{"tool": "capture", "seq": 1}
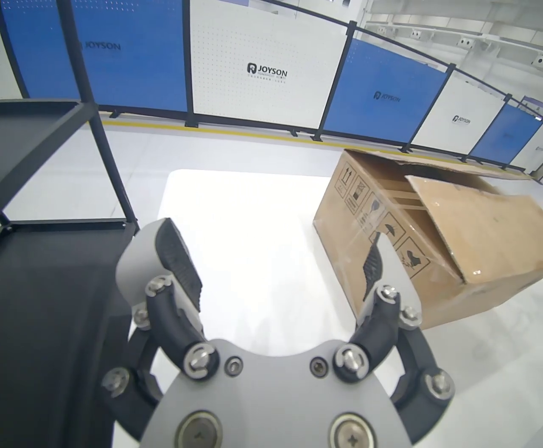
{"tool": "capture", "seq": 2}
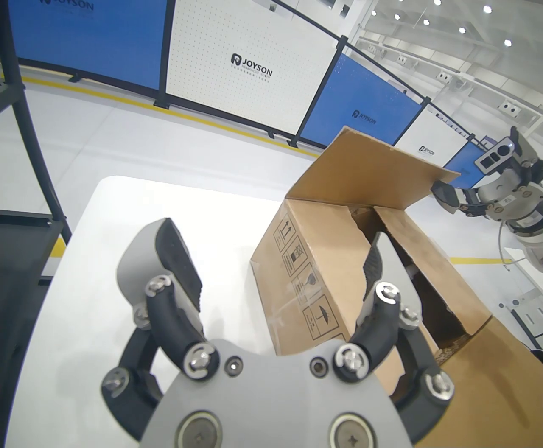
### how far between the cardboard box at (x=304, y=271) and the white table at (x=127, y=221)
310 mm

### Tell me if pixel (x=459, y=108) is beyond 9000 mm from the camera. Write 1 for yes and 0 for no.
0

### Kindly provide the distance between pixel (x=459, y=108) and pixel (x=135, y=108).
6450 mm

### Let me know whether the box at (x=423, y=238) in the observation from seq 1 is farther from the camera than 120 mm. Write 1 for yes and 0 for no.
1

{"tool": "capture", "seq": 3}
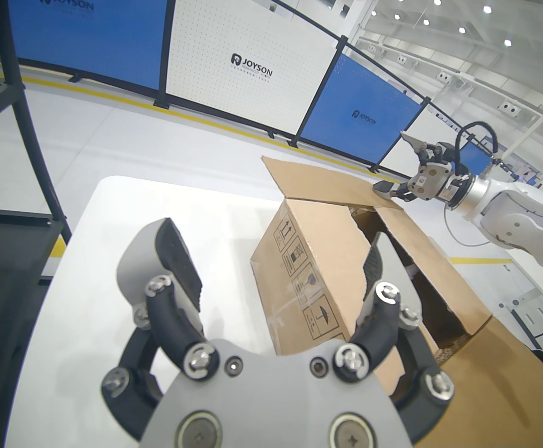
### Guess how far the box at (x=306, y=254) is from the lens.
236 mm

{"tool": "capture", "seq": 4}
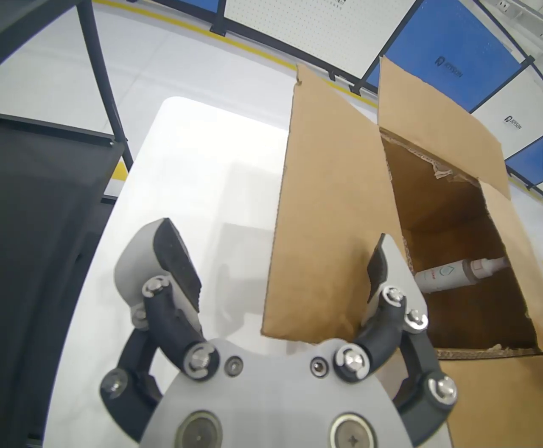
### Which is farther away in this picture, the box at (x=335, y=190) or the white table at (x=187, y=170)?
the white table

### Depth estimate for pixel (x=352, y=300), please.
123 mm

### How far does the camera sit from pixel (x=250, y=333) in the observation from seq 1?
251 mm

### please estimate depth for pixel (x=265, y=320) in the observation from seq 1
266 mm

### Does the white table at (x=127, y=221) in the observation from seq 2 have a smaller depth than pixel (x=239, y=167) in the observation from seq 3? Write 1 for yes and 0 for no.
1

